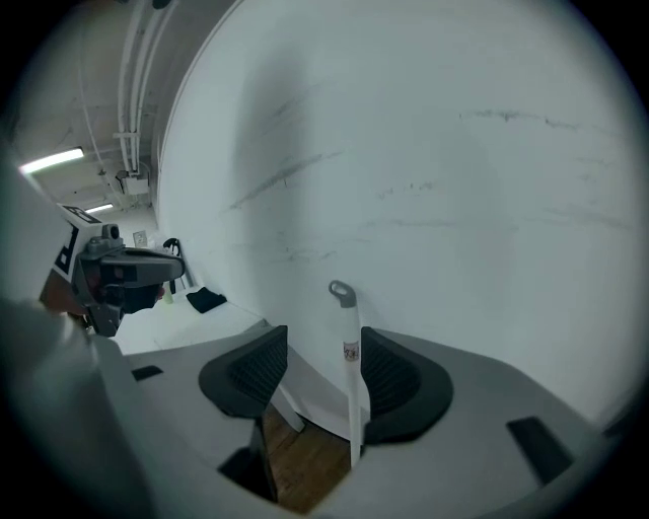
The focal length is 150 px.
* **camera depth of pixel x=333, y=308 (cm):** 24.6
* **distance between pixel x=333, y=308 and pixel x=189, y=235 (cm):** 92.2
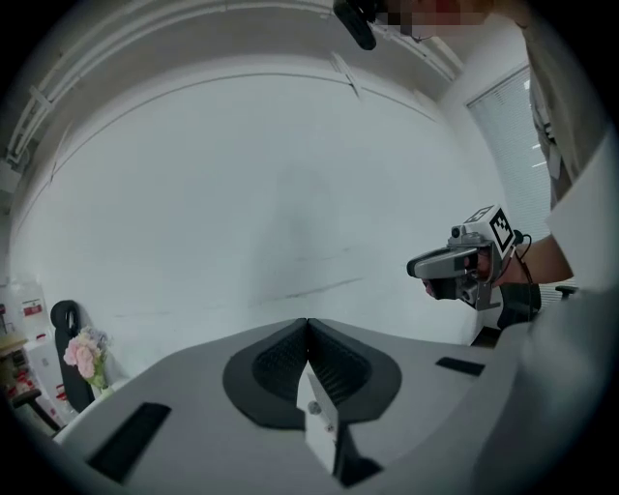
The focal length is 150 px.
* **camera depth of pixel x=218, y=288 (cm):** 40.7
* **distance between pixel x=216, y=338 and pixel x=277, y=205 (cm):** 49.4
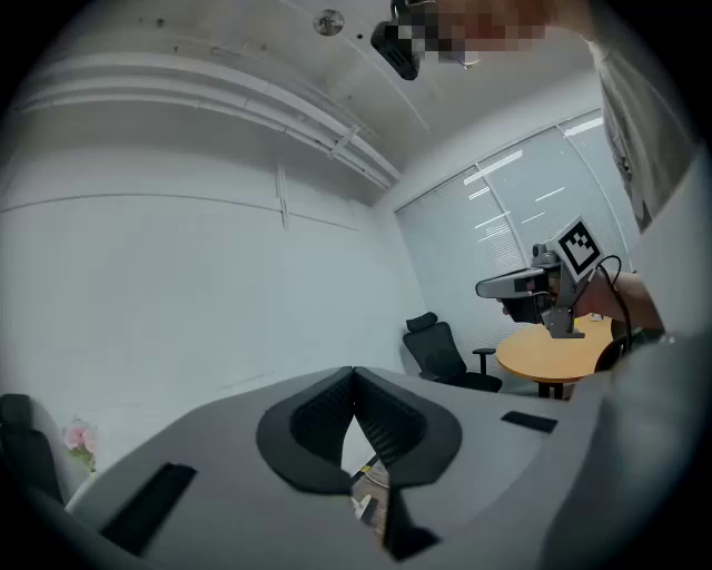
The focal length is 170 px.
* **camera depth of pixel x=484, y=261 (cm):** 138.5
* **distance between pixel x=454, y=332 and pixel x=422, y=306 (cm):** 44.7
